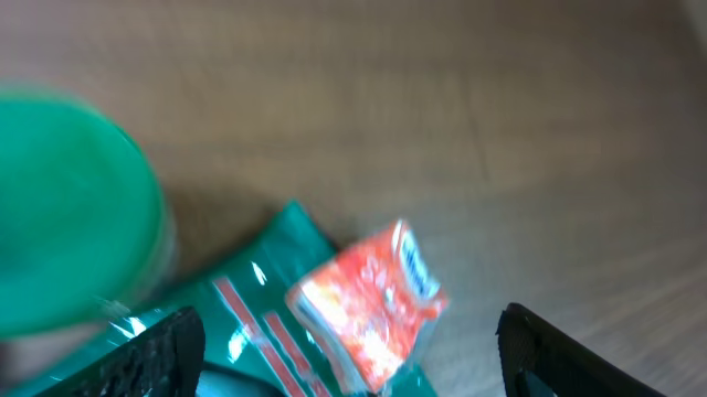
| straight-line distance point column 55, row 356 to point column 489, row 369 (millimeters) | 233 |
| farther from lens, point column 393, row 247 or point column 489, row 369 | point column 489, row 369 |
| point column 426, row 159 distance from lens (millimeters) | 259 |
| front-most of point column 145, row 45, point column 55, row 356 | point column 55, row 356 |
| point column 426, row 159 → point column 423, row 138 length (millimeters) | 16 |
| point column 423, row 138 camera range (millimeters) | 263 |
